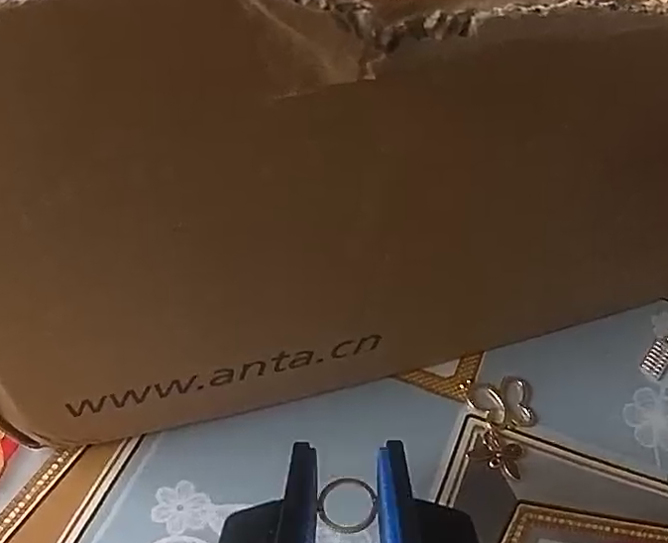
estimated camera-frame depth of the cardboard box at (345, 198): 10.5 cm.
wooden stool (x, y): Not in view.
